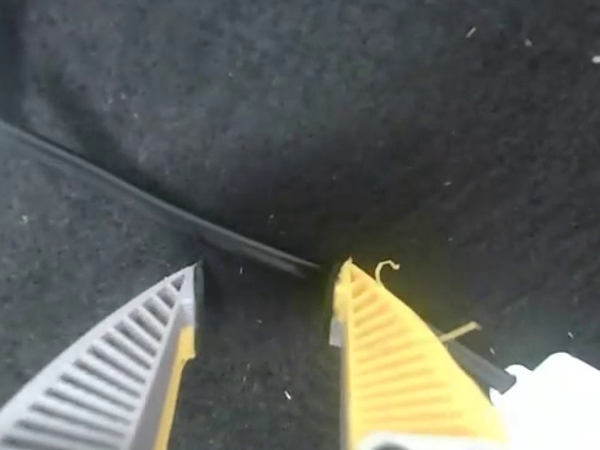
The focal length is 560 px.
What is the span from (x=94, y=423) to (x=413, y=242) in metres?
0.069

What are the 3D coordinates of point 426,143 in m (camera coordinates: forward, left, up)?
(0.107, -0.024, 0.015)

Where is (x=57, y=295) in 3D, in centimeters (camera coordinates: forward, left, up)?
(11.2, 5.0, -1.5)

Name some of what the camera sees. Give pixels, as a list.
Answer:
- thin black cable [126,194]

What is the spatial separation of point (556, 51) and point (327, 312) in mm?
66

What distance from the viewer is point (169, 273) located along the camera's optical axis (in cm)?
11.3

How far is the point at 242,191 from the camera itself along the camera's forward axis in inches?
4.20

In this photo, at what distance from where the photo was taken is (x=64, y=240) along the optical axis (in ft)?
0.350

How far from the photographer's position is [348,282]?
0.115m

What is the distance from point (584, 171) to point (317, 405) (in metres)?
0.077

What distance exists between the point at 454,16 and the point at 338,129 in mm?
27

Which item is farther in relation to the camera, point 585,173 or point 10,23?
point 585,173

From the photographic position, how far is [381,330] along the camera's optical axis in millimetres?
100

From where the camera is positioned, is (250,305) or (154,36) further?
(250,305)

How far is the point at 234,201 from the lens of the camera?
0.107 meters

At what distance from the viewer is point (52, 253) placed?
0.108 m

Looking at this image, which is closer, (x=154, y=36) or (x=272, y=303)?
(x=154, y=36)

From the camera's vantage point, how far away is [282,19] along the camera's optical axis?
0.093 metres
